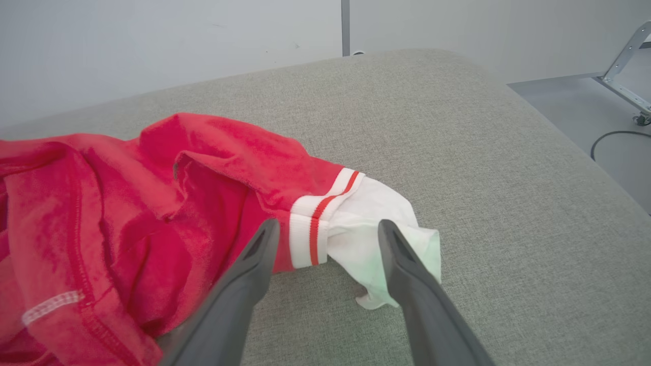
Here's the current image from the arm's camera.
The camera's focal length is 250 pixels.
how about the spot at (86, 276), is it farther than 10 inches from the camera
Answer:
No.
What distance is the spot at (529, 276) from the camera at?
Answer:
6.5 inches.
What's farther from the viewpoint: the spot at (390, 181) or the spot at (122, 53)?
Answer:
The spot at (122, 53).
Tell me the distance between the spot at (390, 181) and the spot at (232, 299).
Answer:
6.6 inches.
